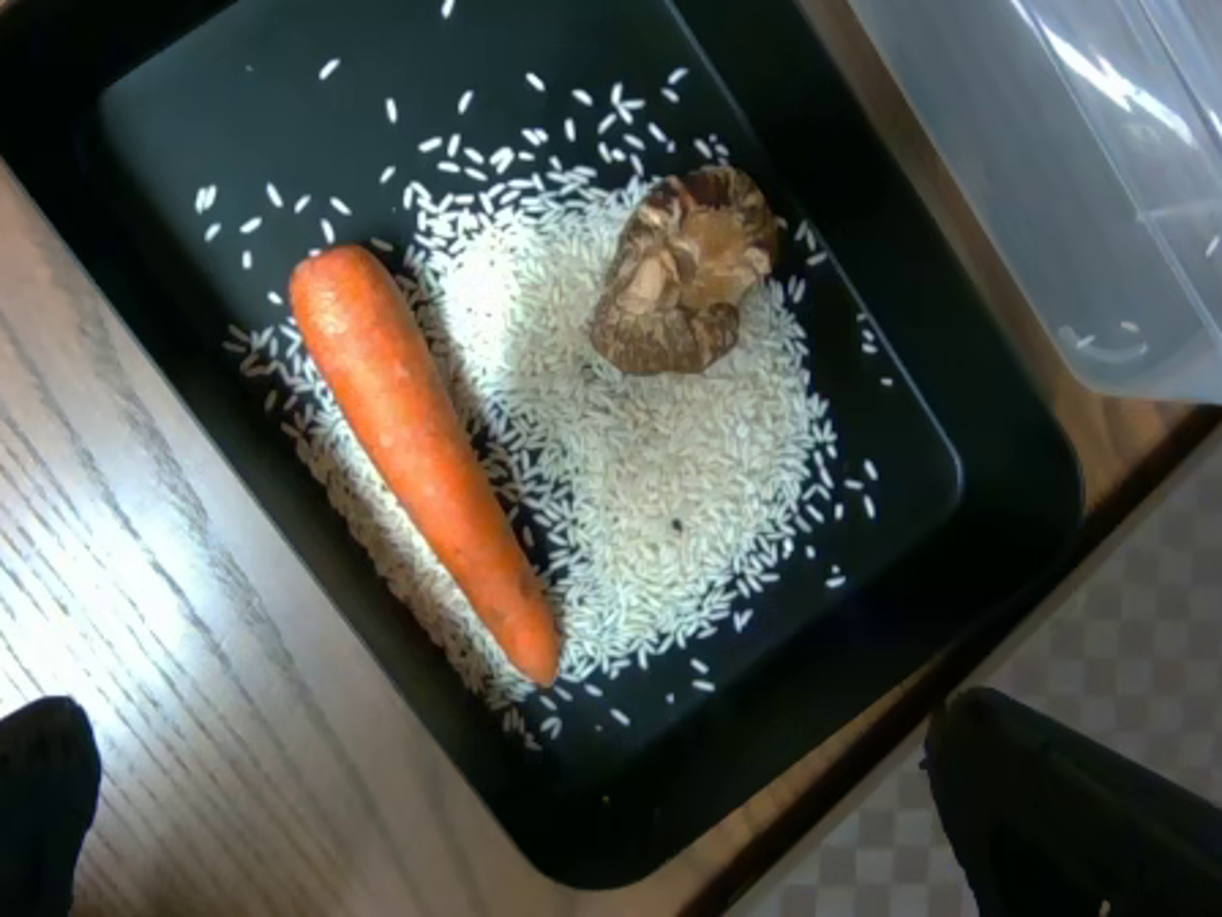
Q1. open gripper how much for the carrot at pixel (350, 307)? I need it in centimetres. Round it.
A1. I'd say 2 centimetres.

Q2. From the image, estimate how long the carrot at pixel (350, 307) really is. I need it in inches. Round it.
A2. Probably 5 inches.

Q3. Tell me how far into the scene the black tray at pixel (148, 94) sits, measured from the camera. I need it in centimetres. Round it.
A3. About 25 centimetres.

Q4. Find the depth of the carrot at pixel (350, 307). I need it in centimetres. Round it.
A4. About 23 centimetres from the camera.

